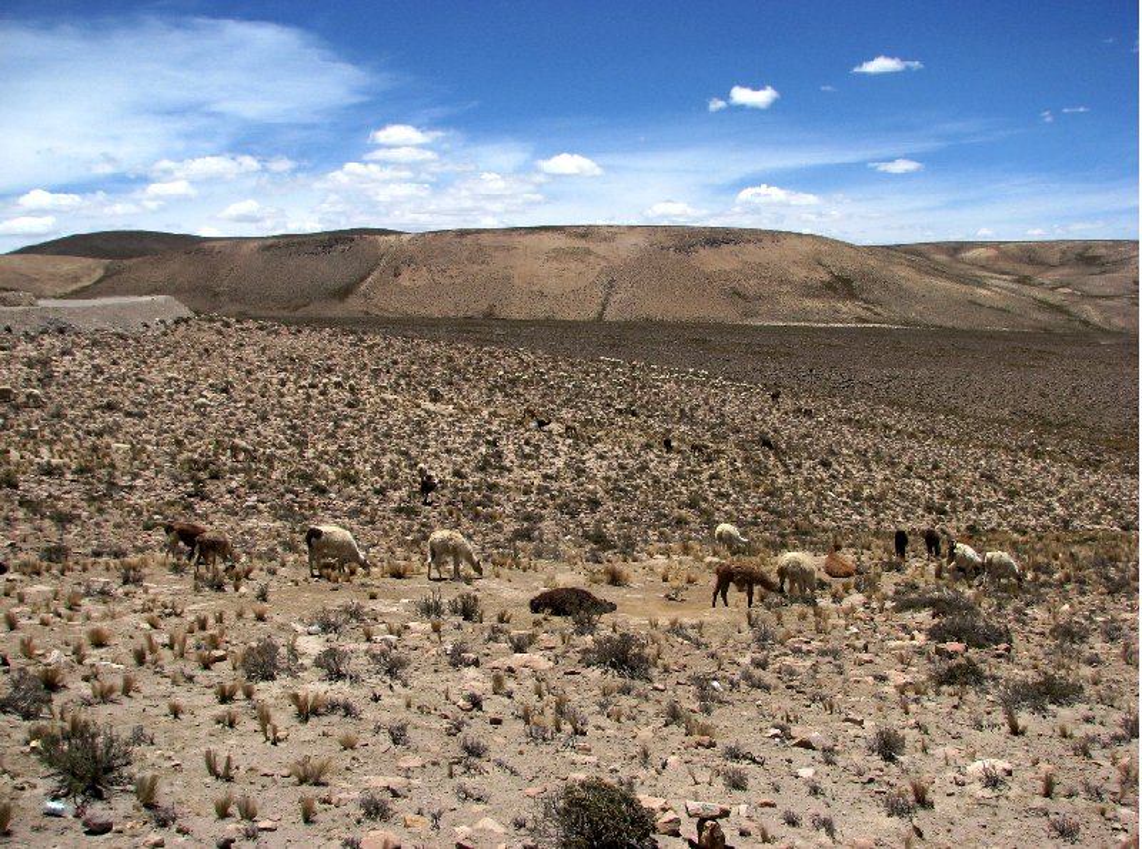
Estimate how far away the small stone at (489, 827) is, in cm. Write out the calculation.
Edge pixels: (473, 824), (506, 830)
Physical span: about 29.9 cm
Span in pixels = sqrt((506 - 473)^2 + (830 - 824)^2) = 34 px
Focal length: about 910 px
Distance from the camera = focal length * physical span / span in pixels = 910 * 29.9 / 34 = 800.3 cm
